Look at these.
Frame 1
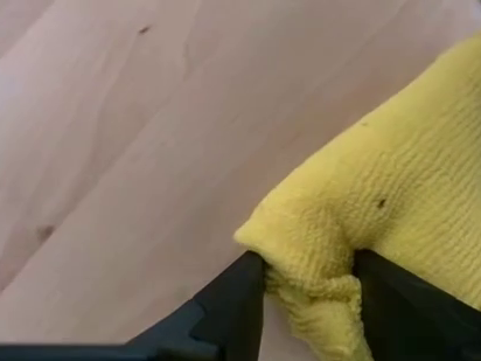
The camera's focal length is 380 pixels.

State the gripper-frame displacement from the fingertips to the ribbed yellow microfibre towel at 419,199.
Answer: 30 mm to the right, 23 mm up, 0 mm forward.
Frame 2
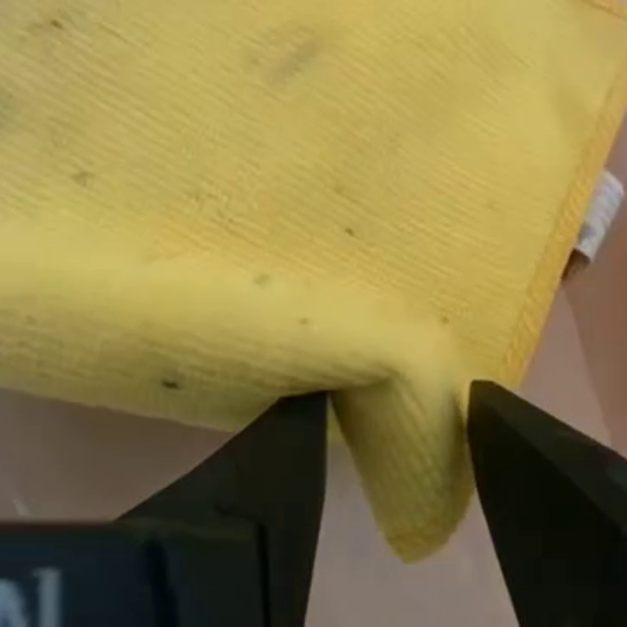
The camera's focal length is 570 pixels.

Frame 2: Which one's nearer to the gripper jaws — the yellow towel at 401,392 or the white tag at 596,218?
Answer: The yellow towel.
